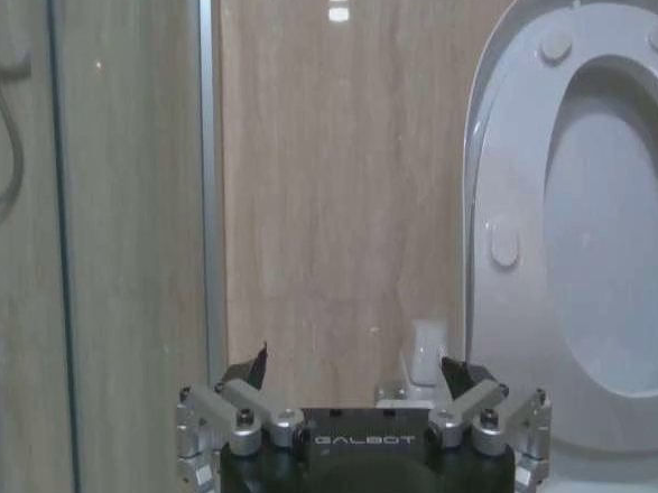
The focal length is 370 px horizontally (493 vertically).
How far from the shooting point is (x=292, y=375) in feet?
2.493

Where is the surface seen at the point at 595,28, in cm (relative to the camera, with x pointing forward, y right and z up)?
(45.9, 34.6, 21.2)

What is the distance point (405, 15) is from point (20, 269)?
88.3 centimetres

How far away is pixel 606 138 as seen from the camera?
467 mm

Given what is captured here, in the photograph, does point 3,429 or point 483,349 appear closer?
point 483,349

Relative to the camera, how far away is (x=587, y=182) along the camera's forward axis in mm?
465

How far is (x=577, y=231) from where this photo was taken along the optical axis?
1.507 ft

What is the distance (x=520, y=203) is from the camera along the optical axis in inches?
16.33

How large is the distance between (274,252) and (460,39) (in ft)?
1.667

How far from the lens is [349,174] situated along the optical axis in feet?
2.504

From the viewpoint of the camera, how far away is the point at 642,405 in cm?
36.4

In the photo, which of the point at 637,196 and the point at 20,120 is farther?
the point at 20,120

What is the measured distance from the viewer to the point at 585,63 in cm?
44.8

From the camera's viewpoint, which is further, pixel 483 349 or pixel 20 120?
pixel 20 120

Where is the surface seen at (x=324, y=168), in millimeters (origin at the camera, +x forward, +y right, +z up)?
(764, -11, 123)

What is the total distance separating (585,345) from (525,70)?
271mm

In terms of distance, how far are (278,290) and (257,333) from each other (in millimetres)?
80

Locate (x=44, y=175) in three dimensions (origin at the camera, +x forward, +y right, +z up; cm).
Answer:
(75.3, -57.6, 10.8)

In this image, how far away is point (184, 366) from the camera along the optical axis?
0.662 metres

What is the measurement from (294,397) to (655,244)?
62.9 cm

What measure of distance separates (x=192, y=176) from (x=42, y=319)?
418 millimetres
